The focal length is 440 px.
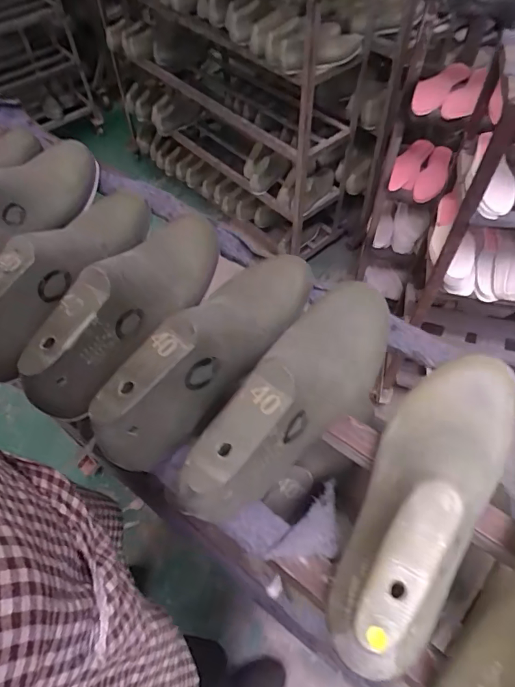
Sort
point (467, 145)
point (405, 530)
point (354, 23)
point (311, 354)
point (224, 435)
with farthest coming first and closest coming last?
point (354, 23)
point (467, 145)
point (311, 354)
point (224, 435)
point (405, 530)

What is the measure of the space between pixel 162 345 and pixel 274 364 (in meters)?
0.089

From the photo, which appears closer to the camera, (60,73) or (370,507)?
(370,507)

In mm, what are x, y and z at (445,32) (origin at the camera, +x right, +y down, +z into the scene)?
(570, -942, 1339)

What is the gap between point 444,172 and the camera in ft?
4.396

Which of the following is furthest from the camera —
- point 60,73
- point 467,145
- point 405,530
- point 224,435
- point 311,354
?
point 60,73

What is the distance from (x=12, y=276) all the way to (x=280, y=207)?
4.556 feet

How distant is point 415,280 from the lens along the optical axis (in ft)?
5.185

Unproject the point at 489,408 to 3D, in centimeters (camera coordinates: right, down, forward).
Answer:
(18.2, 5.1, 34.6)

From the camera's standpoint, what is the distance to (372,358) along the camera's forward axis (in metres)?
0.411

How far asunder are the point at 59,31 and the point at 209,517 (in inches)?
105.03

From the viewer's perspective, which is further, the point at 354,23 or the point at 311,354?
the point at 354,23

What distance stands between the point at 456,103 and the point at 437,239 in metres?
0.377

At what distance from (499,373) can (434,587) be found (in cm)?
18.2

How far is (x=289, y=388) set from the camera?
1.033ft

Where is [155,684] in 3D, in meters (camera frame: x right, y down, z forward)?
(-0.117, 0.391, 0.507)

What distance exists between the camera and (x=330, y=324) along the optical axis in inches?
15.22

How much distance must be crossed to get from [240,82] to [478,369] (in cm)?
192.2

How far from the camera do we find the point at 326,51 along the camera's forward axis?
1201mm

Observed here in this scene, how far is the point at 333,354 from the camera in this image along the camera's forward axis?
0.369m

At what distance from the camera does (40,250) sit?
15.84 inches

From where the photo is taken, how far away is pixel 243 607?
1.250 m

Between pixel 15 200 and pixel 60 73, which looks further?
pixel 60 73
